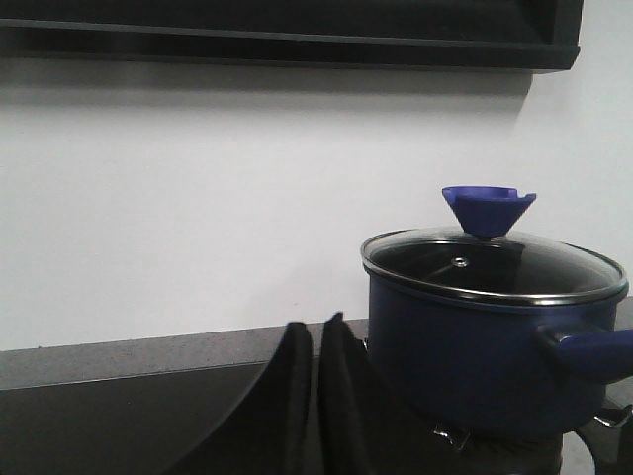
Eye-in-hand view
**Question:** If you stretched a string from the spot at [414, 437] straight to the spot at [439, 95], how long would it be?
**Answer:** 22.2in.

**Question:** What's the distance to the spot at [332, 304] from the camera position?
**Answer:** 23.8in.

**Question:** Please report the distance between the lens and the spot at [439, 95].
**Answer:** 23.2in.

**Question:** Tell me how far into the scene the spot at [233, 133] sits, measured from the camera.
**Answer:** 21.2in.

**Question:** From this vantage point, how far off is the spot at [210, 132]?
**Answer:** 21.0in.

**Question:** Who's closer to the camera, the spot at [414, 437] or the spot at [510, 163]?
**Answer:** The spot at [414, 437].

